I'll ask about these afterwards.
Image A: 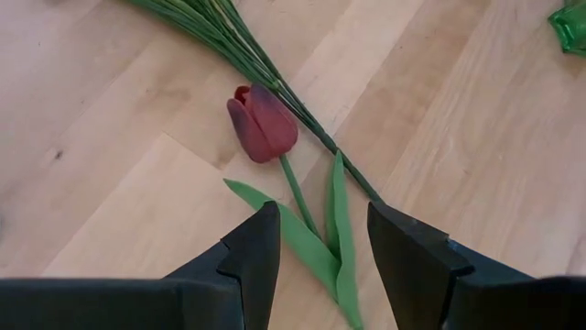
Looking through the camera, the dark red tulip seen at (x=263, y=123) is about 16.5 cm away.
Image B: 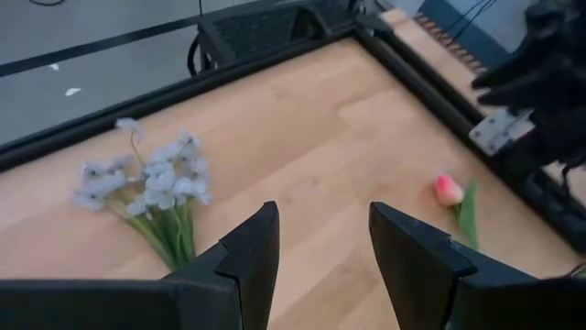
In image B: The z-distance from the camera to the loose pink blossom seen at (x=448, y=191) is 41.3 cm.
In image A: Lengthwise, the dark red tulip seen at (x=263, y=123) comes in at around 4.9 cm.
